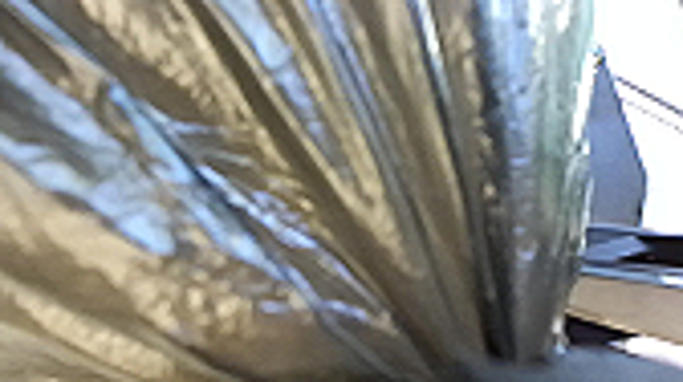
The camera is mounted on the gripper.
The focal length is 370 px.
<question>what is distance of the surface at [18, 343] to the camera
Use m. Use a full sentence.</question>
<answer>Seen from the camera, the surface at [18, 343] lies at a depth of 0.090m.</answer>
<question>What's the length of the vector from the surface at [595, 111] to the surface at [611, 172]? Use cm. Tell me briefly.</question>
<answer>Straight-line distance, the surface at [595, 111] to the surface at [611, 172]: 9.8cm.</answer>
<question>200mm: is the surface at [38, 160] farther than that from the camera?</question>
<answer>No.</answer>
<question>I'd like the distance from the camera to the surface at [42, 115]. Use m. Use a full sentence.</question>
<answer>Looking through the camera, the surface at [42, 115] is about 0.089m away.</answer>
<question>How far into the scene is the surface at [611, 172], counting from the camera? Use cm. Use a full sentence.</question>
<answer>Seen from the camera, the surface at [611, 172] lies at a depth of 55.4cm.</answer>
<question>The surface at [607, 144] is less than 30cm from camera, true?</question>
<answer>No.</answer>
